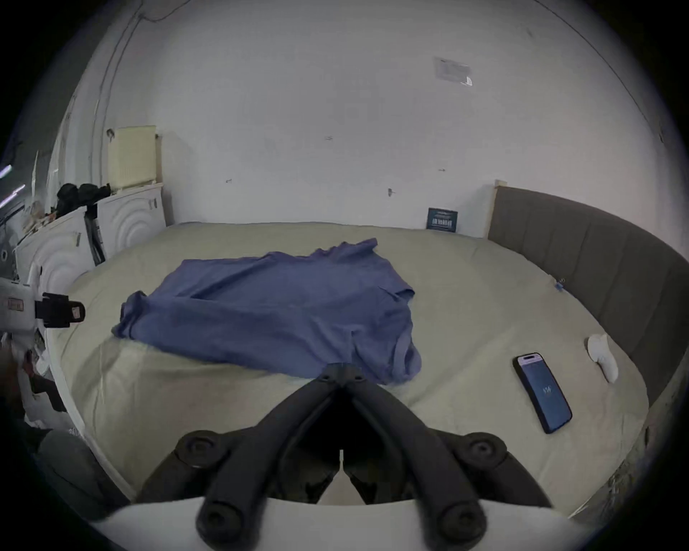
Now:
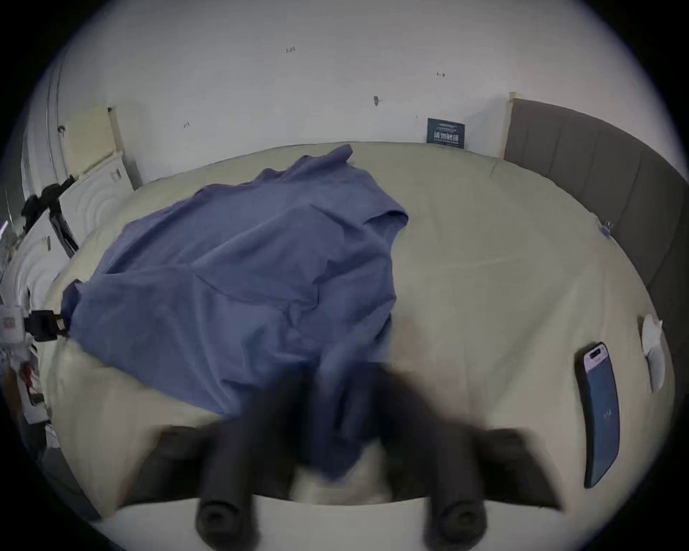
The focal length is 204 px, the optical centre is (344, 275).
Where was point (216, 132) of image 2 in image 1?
[256, 196]
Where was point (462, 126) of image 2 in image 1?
[455, 213]
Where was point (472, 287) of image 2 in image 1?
[449, 327]
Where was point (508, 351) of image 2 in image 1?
[467, 353]
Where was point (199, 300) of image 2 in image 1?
[306, 327]
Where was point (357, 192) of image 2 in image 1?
[386, 276]
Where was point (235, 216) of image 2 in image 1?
[309, 281]
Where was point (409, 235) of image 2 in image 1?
[416, 302]
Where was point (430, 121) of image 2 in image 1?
[430, 210]
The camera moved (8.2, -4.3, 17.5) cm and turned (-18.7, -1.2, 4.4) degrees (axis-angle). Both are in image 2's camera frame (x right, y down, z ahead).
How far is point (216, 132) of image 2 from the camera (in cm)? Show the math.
Match in image 1: (256, 196)
Lens distortion: too large to triangulate
Depth ≈ 72.0 cm
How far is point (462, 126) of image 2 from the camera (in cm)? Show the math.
Match in image 1: (455, 213)
Lens distortion: too large to triangulate
Depth ≈ 63.8 cm
